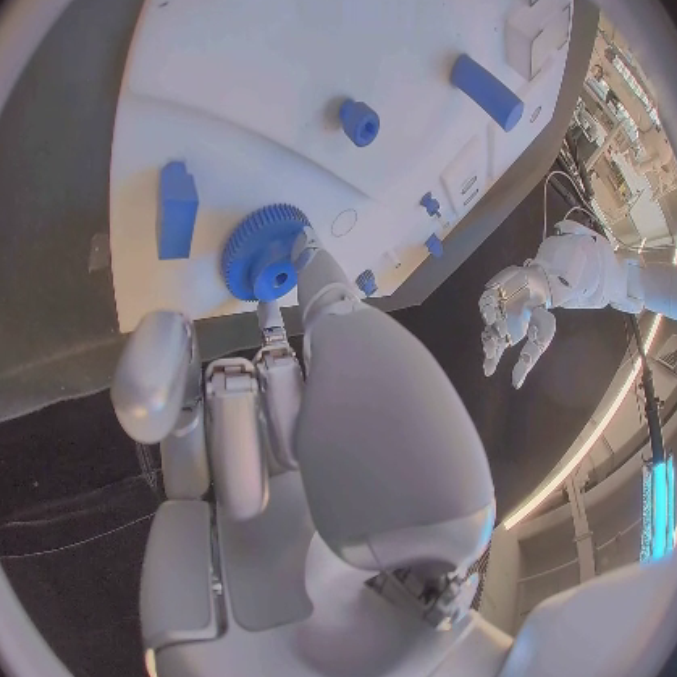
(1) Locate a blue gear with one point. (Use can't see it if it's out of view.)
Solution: (264, 251)
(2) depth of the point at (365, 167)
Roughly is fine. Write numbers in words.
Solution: Eleven centimetres
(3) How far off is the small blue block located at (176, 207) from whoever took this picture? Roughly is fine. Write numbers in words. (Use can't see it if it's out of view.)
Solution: Five centimetres
